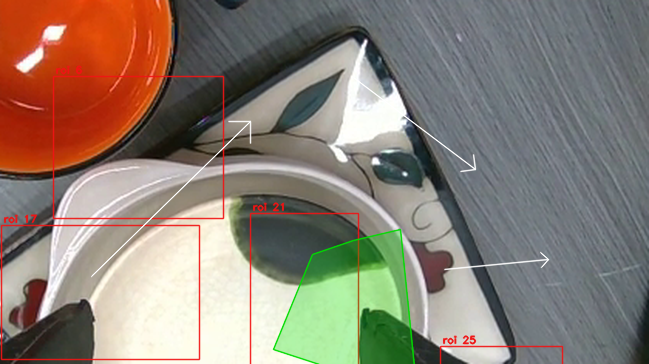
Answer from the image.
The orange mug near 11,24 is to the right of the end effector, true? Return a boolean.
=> false
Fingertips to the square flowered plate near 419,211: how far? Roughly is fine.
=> 7 inches
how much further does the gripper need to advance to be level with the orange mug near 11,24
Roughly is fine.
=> 5 inches
